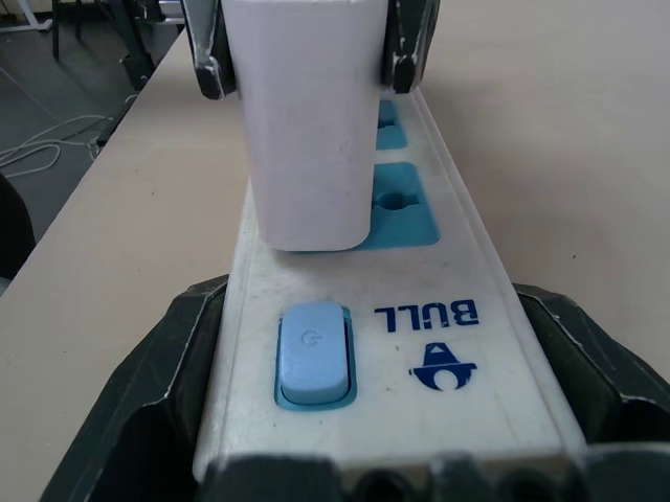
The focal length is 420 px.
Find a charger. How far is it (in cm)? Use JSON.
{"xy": [305, 124], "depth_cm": 7.0}
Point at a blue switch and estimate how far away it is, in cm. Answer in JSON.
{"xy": [311, 354], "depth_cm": 6.8}
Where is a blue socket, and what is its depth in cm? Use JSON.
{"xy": [403, 214], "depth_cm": 9.4}
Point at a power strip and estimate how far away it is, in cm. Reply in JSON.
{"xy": [461, 344], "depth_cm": 6.9}
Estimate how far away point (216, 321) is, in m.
0.078
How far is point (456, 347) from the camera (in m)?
0.069
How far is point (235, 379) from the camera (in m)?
0.067
